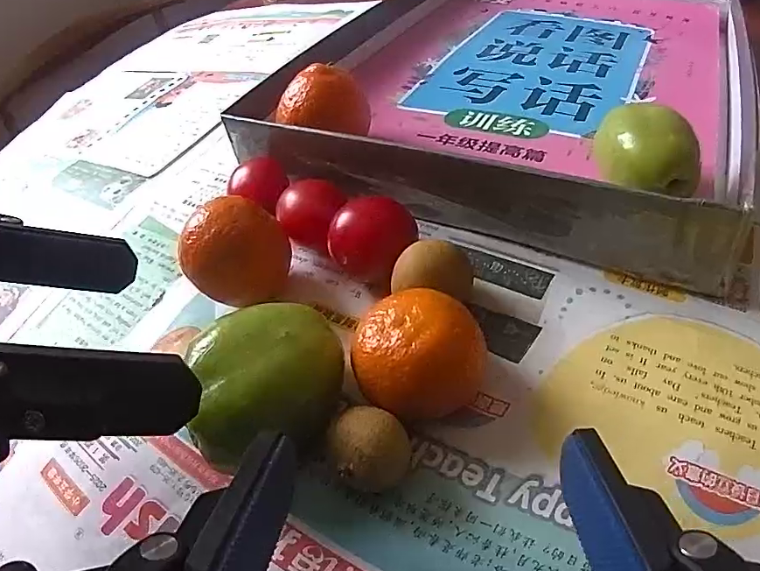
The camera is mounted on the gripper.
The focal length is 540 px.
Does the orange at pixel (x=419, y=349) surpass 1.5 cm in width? Yes.
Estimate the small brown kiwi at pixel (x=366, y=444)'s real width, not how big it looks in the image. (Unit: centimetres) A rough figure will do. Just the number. 2
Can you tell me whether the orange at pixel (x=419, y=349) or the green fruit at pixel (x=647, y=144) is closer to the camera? orange
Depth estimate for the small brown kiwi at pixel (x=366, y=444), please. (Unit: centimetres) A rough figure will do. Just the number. 13
